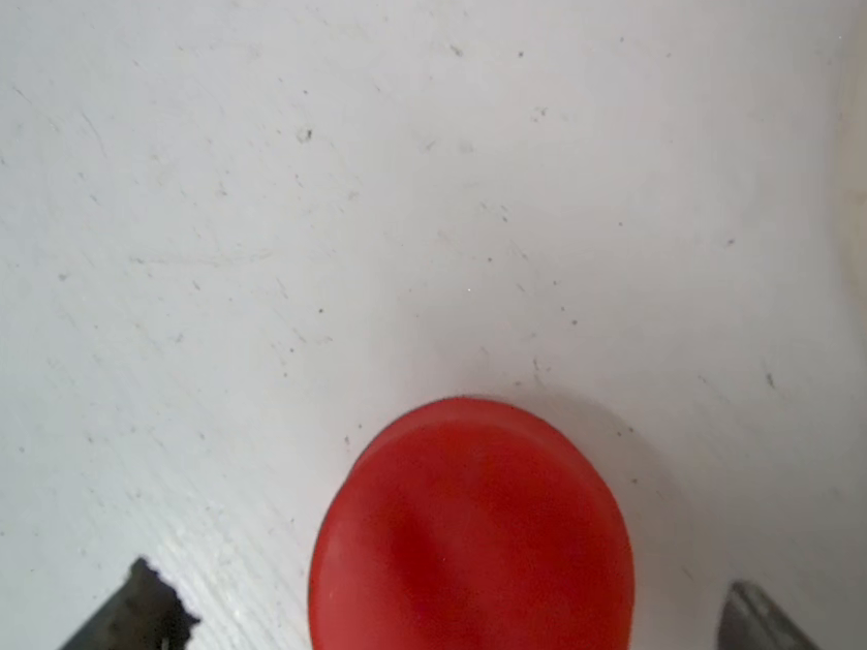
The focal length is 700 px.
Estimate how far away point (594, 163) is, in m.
0.182
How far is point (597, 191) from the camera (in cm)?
18.0
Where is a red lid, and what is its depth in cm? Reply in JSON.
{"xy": [473, 563], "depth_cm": 13.5}
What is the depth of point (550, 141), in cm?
18.5
